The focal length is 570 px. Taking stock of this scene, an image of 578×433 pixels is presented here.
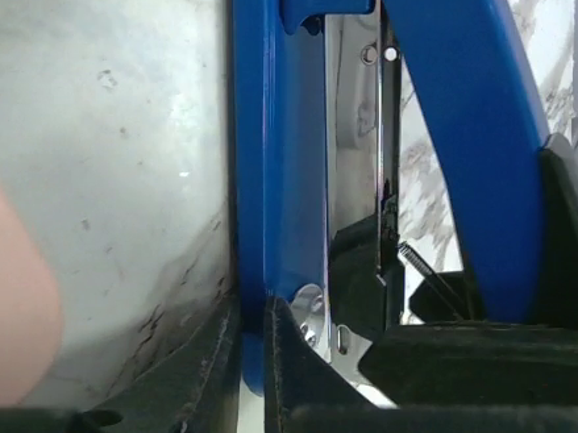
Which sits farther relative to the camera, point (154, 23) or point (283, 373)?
point (154, 23)

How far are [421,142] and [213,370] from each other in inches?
6.44

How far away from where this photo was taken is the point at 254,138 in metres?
0.136

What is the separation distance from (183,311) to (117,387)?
2.4cm

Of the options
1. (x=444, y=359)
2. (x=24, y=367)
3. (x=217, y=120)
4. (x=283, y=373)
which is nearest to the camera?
(x=24, y=367)

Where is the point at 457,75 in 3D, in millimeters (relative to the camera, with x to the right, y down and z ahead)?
(36, -30, 123)

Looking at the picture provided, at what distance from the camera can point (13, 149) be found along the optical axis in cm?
9.9

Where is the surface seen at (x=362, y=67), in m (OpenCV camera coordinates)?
(0.018, -0.037, 0.143)

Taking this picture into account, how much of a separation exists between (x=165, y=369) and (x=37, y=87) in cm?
5.4

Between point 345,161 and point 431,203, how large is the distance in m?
0.116

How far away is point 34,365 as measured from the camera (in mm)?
63

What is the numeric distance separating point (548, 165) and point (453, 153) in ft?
0.066

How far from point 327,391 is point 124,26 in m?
0.080

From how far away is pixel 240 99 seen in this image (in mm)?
135

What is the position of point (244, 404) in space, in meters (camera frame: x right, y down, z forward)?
(-0.013, 0.054, 0.161)

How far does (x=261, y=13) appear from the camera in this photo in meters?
0.128

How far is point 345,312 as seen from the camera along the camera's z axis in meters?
0.157

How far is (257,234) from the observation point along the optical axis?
14.1 centimetres

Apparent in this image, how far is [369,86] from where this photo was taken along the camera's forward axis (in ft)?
0.473

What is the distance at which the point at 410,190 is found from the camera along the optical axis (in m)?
0.232

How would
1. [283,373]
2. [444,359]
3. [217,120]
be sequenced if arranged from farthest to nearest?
[217,120] → [444,359] → [283,373]

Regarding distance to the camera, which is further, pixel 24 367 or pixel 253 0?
pixel 253 0

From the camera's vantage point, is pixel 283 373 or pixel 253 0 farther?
pixel 253 0
